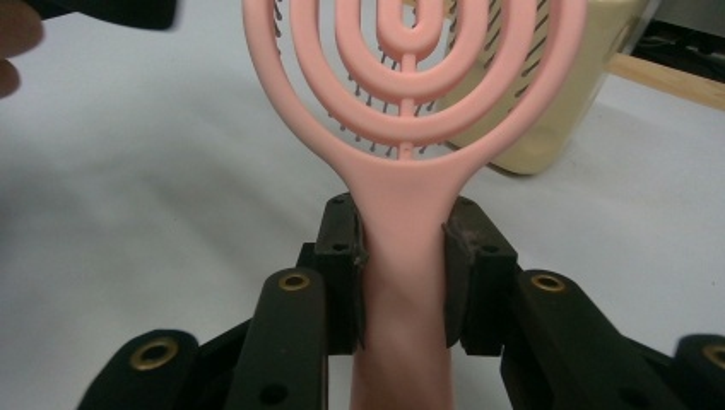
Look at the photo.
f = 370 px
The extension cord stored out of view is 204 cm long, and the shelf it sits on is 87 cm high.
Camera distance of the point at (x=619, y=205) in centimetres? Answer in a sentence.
The camera is separated from the point at (x=619, y=205) by 22.5 cm.
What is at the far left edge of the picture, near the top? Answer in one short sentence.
It is the tips of a person's fingers.
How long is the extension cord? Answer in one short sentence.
The extension cord is 204 cm long.
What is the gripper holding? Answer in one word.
Hairbrush
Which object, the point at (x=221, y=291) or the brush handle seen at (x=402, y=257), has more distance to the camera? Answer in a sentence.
Measured from the camera, the farther of the point at (x=221, y=291) and the brush handle seen at (x=402, y=257) is the point at (x=221, y=291).
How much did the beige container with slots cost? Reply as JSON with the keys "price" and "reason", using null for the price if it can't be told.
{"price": null, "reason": "The photo does not show what the container cost."}
